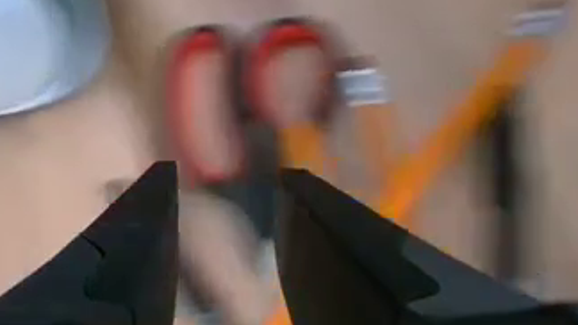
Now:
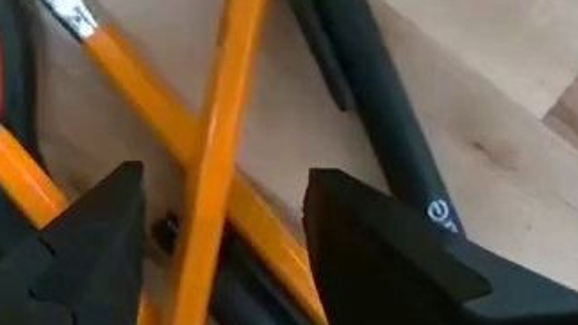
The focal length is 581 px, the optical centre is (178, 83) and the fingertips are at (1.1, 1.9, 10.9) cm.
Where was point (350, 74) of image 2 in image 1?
[506, 187]
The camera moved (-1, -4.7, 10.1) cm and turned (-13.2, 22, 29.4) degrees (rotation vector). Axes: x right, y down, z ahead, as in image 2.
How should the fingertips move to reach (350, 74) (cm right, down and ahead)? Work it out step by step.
Same point in image 1: (506, 187)
Lens distortion: small
Without the rotation = (506, 187) rotated by (13.2, -22, -29.4) degrees = (239, -50)
Shift in y = -50 - 74 = -124 px
Pixels from centre = -50 - 83 = -133 px
Depth = (focal length · move down - pixels from centre · move ahead) / shift = (581 · (-4.7) - (-133) · 10.1) / (-124) = (-2730.7 - (-1343.3)) / (-124) = -1387.4 / (-124) = 11.2 cm
Right of the camera = (x - centre x) · depth / focal length = (350 - 178) · 11.2 / 581 = 3.3 cm
Down from the camera = (y - centre y) · depth / focal length = (74 - 83) · 11.2 / 581 = -0.2 cm
Offset = (right, down, depth) - fingertips = (3.3, -0.2, 11.2) - (1.1, 1.9, 10.9) = (2.2, -2.1, 0.3) cm
Is that point where the fingertips would close? no
